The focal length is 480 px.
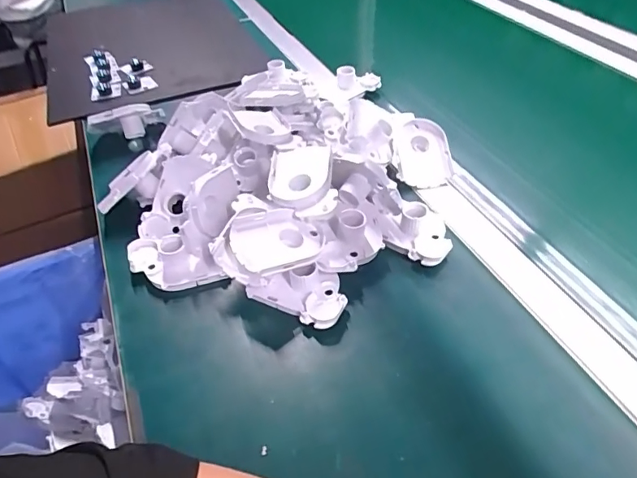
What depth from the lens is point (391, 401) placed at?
0.385 meters

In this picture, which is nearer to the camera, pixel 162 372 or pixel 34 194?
pixel 162 372

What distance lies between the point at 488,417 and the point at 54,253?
0.625 meters

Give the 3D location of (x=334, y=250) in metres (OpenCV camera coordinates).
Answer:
(0.015, 0.011, 0.466)

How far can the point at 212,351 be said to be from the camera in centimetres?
42.7

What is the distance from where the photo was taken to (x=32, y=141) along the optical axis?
121.7 cm

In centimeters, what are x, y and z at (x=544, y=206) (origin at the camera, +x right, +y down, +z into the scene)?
(79.0, -11.2, 167.6)

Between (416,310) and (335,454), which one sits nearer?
(335,454)

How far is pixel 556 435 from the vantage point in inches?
13.80

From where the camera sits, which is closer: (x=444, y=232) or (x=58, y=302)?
(x=444, y=232)

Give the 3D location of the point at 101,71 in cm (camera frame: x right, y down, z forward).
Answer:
(-34.2, -26.4, 75.9)

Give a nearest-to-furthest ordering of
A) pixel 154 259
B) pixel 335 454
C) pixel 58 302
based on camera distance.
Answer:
pixel 335 454 → pixel 154 259 → pixel 58 302

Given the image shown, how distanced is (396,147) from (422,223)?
0.123 meters

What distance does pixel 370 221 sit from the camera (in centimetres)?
49.1

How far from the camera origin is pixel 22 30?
1.453 m

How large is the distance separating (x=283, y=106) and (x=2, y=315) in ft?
1.659

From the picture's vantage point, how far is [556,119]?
1.519 m

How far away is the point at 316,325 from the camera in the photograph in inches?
16.67

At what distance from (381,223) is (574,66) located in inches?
44.11

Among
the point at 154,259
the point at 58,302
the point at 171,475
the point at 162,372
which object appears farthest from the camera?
the point at 58,302

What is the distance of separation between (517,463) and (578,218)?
1489 mm

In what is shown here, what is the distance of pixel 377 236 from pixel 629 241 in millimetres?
1391

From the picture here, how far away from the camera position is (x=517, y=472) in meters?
0.336
